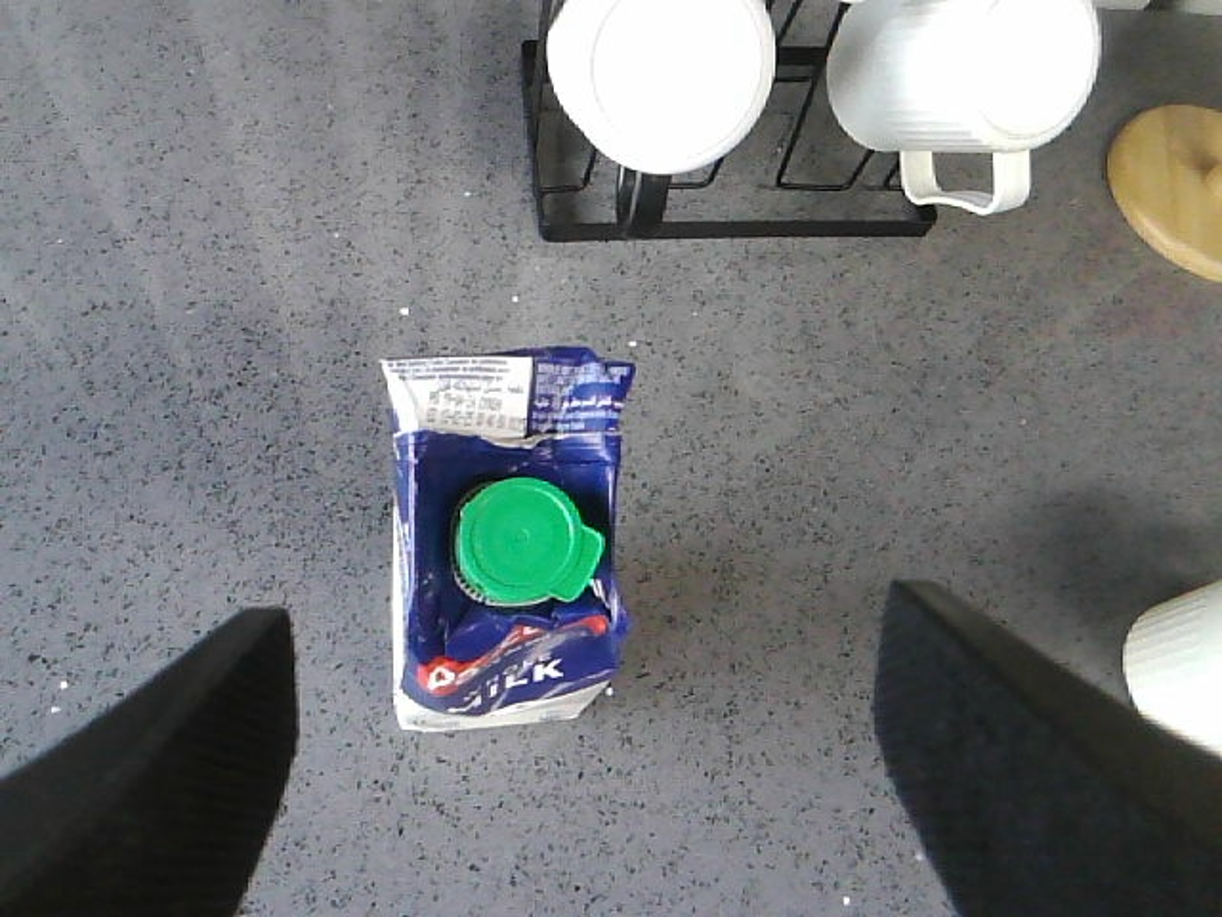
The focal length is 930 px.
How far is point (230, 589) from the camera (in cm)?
40.4
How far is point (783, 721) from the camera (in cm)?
41.8
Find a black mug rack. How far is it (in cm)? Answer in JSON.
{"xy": [795, 180], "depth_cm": 54.0}
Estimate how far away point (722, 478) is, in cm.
46.3
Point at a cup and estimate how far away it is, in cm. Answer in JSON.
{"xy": [1173, 648], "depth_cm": 41.6}
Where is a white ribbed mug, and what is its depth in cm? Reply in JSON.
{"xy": [930, 77], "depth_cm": 40.9}
